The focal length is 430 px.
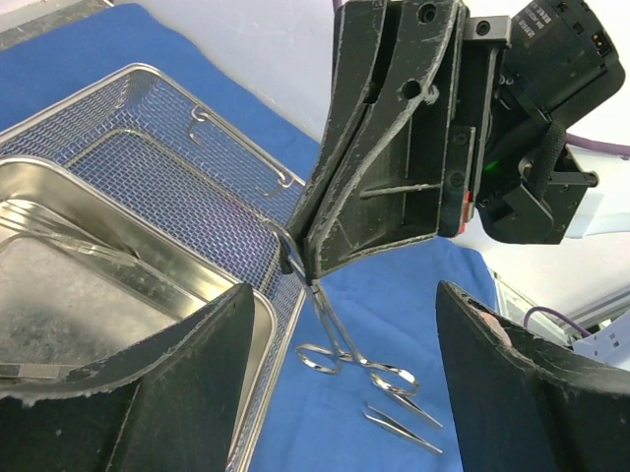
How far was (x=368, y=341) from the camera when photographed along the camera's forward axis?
19.53 inches

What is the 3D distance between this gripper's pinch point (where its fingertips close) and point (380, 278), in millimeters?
441

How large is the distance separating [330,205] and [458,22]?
0.308 feet

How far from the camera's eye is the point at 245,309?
13.6 cm

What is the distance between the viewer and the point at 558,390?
0.06 meters

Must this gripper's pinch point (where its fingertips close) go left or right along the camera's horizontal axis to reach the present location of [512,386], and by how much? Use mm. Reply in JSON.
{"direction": "right", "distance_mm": 27}

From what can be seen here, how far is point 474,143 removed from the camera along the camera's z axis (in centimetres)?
18.6

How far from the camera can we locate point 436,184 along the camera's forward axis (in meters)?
0.18

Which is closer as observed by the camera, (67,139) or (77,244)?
(77,244)

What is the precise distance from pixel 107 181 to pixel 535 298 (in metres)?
0.81

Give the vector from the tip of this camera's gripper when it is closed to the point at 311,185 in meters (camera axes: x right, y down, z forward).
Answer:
(-0.011, -0.037, 0.003)

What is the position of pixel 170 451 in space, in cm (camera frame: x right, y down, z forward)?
(-2.6, 4.0, 8.0)

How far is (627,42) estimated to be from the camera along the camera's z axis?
0.52m

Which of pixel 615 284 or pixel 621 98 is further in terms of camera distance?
pixel 615 284

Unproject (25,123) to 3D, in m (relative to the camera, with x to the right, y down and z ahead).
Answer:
(-0.204, -0.080, 0.316)

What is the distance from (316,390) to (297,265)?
30.9 centimetres

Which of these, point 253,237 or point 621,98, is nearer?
point 253,237

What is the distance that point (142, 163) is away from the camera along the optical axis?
17.57 inches

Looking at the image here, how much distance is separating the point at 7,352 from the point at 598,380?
33.4cm

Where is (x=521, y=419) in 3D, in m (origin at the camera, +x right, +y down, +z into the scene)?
(0.037, 0.033, 0.072)

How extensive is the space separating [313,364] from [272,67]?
0.44 m

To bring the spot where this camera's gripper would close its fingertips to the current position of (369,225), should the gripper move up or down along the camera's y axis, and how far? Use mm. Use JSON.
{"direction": "up", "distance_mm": 23}

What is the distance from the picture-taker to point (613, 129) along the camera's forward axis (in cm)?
58.8

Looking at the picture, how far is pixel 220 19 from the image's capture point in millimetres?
611

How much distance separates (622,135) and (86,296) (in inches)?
27.74

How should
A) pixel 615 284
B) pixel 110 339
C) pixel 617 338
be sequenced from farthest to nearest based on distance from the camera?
1. pixel 615 284
2. pixel 617 338
3. pixel 110 339

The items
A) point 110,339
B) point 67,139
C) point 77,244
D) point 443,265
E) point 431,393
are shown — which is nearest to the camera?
point 110,339
